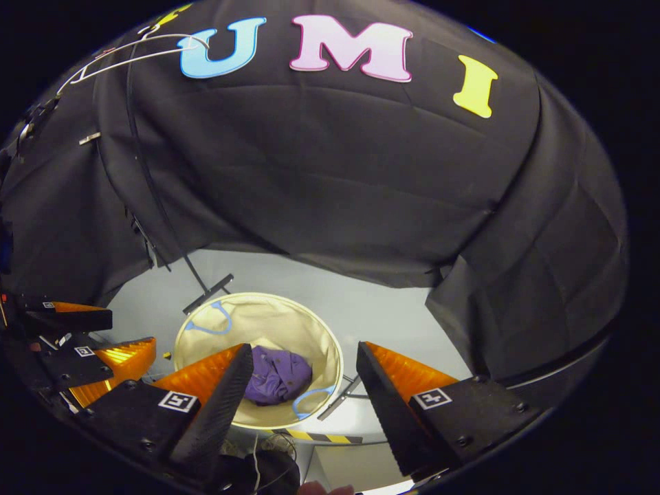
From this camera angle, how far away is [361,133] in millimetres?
581

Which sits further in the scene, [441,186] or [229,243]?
[229,243]

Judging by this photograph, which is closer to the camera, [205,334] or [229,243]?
[205,334]

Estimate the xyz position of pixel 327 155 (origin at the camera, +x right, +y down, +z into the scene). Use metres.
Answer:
(0.000, -0.332, 0.644)

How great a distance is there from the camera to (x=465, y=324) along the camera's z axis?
88.5cm

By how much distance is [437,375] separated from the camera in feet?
0.292

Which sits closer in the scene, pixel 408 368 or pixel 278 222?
pixel 408 368

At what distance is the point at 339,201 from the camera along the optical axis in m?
0.777

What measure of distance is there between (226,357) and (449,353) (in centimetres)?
117.3

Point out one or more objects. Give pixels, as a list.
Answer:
- bare wire hanger (132, 53)

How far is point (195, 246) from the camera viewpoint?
1018mm

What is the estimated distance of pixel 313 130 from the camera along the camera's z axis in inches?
22.74

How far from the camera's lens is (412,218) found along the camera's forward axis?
2.678 feet

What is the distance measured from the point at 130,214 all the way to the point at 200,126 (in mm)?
649

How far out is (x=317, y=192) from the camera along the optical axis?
0.754m

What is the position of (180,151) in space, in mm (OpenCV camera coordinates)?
(-538, -415, 606)

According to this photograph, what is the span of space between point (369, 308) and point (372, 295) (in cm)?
7.8

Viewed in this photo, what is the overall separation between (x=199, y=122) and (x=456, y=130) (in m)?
0.842
